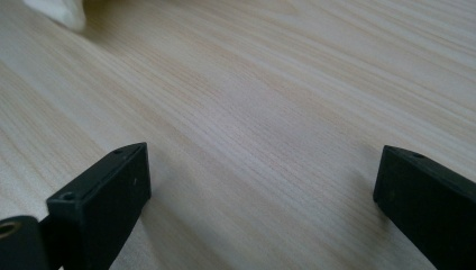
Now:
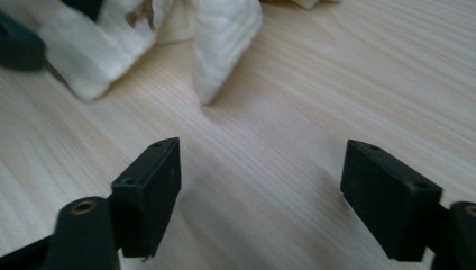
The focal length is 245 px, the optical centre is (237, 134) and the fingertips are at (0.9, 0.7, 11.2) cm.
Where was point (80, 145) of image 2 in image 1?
[27, 118]
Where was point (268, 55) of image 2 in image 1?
[225, 25]
